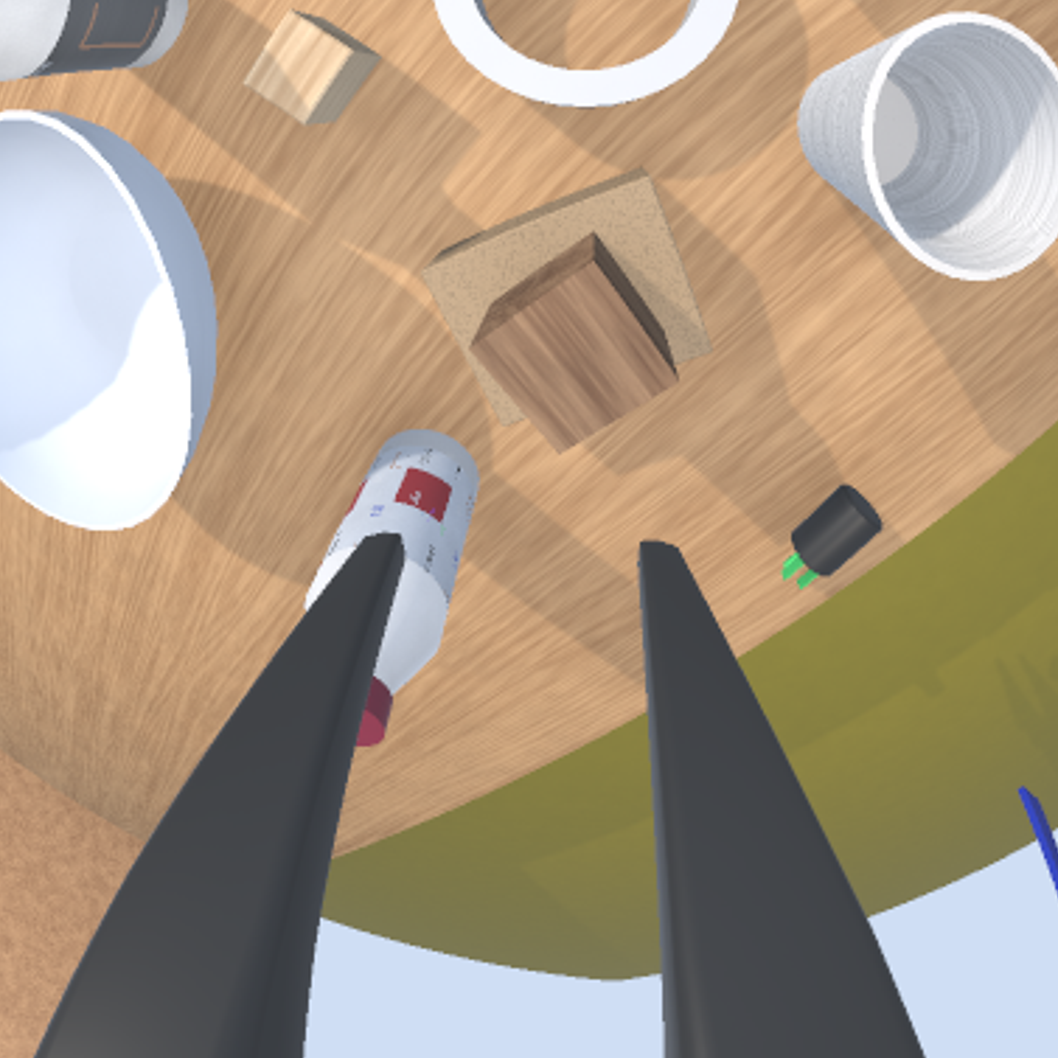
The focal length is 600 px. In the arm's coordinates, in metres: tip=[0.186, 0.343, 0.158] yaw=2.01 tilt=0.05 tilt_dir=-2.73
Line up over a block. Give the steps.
Block: at (576, 346)
Going straight down, the gripper lands at: (549, 351)
Error right in the image ≈ 0.008 m
Error up in the image ≈ 0.002 m
Image right, in the arm's axes = (cos(yaw), sin(yaw)) = (cos(2.01), sin(2.01)) = (-0.425, 0.905)
Image up, in the arm's axes = (-sin(yaw), cos(yaw)) = (-0.905, -0.425)
Move = error right · image right + error up · image up = 0.008 · (-0.425, 0.905) + 0.002 · (-0.905, -0.425) = (-0.005, 0.006) m
New position = tip + move = (0.186, 0.343) + (-0.005, 0.006) = (0.181, 0.349) m
Length of the move = √((-0.005)² + 0.006²) = 0.008 m
Lined up before moving (within 0.02 m)? 0.008 < 0.02, so yes
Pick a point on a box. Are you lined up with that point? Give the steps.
Box: at (545, 239)
Going straight down, the gripper lands at: (549, 351)
Error right in the image ≈ -0.005 m
Error up in the image ≈ 0.023 m
Image right, in the arm's axes = (cos(yaw), sin(yaw)) = (cos(2.01), sin(2.01)) = (-0.425, 0.905)
Image up, in the arm's axes = (-sin(yaw), cos(yaw)) = (-0.905, -0.425)
Move = error right · image right + error up · image up = -0.005 · (-0.425, 0.905) + 0.023 · (-0.905, -0.425) = (-0.019, -0.014) m
New position = tip + move = (0.186, 0.343) + (-0.019, -0.014) = (0.167, 0.329) m
Length of the move = √((-0.019)² + (-0.014)²) = 0.024 m
Lined up (within 0.02 m)? 0.024 ≥ 0.02, so no
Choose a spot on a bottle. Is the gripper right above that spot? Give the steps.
Bottle: at (433, 526)
Going straight down, the gripper lands at: (549, 351)
Error right in the image ≈ -0.046 m
Error up in the image ≈ -0.080 m
Image right, in the arm's axes = (cos(yaw), sin(yaw)) = (cos(2.01), sin(2.01)) = (-0.425, 0.905)
Image up, in the arm's axes = (-sin(yaw), cos(yaw)) = (-0.905, -0.425)
Move = error right · image right + error up · image up = -0.046 · (-0.425, 0.905) + (-0.080) · (-0.905, -0.425) = (0.092, -0.008) m
New position = tip + move = (0.186, 0.343) + (0.092, -0.008) = (0.278, 0.335) m
Length of the move = √(0.092² + (-0.008)²) = 0.092 m
Lined up (within 0.02 m)? 0.092 ≥ 0.02, so no
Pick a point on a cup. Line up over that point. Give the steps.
Cup: at (952, 141)
Going straight down, the gripper lands at: (549, 351)
Error right in the image ≈ 0.141 m
Error up in the image ≈ 0.075 m
Image right, in the arm's axes = (cos(yaw), sin(yaw)) = (cos(2.01), sin(2.01)) = (-0.425, 0.905)
Image up, in the arm's axes = (-sin(yaw), cos(yaw)) = (-0.905, -0.425)
Move = error right · image right + error up · image up = 0.141 · (-0.425, 0.905) + 0.075 · (-0.905, -0.425) = (-0.128, 0.096) m
New position = tip + move = (0.186, 0.343) + (-0.128, 0.096) = (0.058, 0.439) m
Length of the move = √((-0.128)² + 0.096²) = 0.160 m
Lined up before moving (within 0.02 m)? 0.160 ≥ 0.02, so no
